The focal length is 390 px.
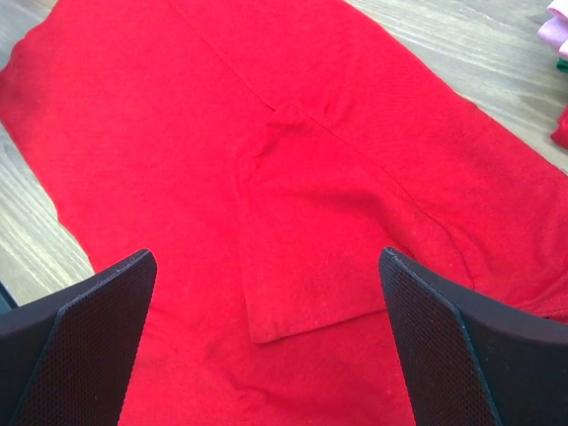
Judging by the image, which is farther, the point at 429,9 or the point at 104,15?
the point at 104,15

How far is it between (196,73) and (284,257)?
0.204m

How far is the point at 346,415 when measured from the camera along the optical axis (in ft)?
0.858

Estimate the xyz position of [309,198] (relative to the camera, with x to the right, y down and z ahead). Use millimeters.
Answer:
(20, -11, 301)

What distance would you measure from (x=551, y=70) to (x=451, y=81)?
0.210ft

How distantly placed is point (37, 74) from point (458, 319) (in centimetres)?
53.8

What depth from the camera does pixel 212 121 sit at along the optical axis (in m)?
0.355

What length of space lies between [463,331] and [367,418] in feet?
0.678

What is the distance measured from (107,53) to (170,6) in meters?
0.089

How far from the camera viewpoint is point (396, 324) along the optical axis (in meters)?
0.130

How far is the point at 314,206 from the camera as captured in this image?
29.9cm

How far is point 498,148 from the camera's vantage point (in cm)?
25.5

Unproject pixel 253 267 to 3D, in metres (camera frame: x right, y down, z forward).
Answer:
(-0.024, 0.043, 0.306)

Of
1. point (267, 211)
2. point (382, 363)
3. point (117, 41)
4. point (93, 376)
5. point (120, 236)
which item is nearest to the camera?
point (93, 376)

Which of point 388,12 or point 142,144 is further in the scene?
point 142,144

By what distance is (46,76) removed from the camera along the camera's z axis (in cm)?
45.2

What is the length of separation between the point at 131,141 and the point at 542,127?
1.153 feet

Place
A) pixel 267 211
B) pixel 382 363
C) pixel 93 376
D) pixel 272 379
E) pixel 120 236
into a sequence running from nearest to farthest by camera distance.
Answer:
pixel 93 376, pixel 382 363, pixel 272 379, pixel 267 211, pixel 120 236

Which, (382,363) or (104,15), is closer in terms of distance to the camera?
(382,363)

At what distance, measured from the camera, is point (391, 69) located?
0.299 m

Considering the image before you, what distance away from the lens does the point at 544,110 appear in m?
0.264

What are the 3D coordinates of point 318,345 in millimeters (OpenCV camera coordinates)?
(25, 94, 278)

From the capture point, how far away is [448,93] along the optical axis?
0.277 meters
